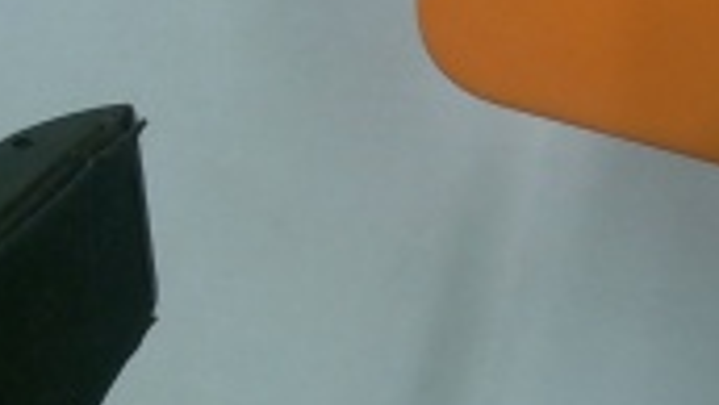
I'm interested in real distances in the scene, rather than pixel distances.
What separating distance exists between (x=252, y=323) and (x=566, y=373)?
6.7 cm

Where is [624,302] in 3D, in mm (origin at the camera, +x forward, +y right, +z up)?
(194, 58, -22)

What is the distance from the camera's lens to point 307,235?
0.209 metres

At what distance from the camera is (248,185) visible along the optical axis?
0.216 meters

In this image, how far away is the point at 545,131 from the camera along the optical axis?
21.1cm

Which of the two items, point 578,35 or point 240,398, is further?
point 240,398

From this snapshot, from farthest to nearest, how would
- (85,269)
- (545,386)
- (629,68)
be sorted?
(545,386) → (629,68) → (85,269)

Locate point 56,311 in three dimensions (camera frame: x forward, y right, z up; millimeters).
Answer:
(76, -23, -8)

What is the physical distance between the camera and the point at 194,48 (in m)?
0.231

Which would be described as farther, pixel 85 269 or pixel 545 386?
pixel 545 386

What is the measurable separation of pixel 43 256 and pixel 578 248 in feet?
0.476

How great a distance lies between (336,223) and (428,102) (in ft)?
0.120

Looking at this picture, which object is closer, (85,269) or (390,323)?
(85,269)

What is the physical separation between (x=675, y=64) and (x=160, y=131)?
13.8cm

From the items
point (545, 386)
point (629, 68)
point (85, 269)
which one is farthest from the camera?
point (545, 386)

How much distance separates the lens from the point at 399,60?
22.2 cm

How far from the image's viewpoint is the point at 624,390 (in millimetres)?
188

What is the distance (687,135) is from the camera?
0.407ft

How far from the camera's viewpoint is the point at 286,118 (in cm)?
22.1

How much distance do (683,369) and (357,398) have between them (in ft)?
0.223

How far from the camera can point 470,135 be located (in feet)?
0.698

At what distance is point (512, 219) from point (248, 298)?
60 millimetres

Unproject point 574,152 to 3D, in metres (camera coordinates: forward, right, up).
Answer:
(0.208, 0.050, 0.012)
